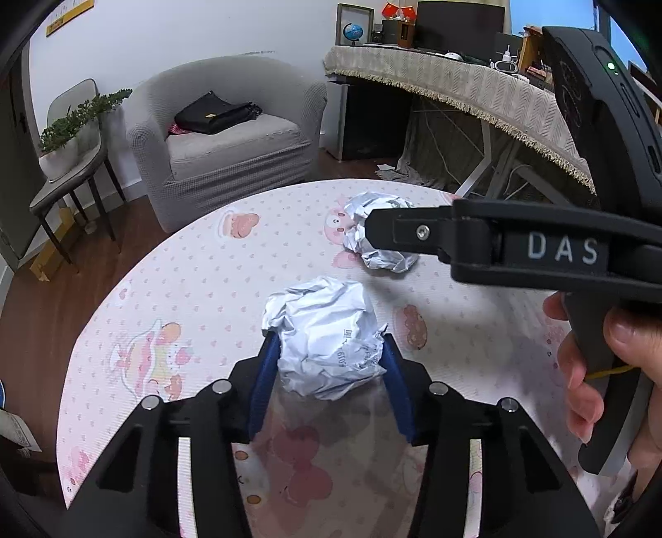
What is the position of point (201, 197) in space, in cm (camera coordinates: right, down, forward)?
(-43.4, -26.0, 76.1)

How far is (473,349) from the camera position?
13.2 cm

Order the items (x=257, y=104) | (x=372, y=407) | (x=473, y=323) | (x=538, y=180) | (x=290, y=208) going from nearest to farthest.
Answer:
(x=372, y=407) → (x=473, y=323) → (x=290, y=208) → (x=538, y=180) → (x=257, y=104)

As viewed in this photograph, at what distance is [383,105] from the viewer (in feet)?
3.849

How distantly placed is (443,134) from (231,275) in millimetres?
1452

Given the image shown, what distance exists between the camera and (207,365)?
0.119 m

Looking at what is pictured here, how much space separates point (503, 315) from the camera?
0.484 ft

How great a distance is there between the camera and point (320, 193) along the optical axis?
22.5 cm

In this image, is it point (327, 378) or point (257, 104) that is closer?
point (327, 378)

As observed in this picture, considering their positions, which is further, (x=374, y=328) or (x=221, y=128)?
(x=221, y=128)

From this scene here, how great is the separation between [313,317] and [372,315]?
0.088ft

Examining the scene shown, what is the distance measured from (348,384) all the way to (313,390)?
1.5cm

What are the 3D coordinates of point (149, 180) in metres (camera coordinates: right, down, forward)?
(-0.564, -0.294, 0.614)

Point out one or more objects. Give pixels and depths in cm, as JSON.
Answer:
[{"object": "round table", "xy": [199, 290], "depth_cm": 14.9}]

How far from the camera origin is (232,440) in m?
0.062

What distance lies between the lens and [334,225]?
196 mm

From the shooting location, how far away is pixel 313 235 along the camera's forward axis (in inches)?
7.36

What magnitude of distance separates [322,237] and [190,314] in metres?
0.107
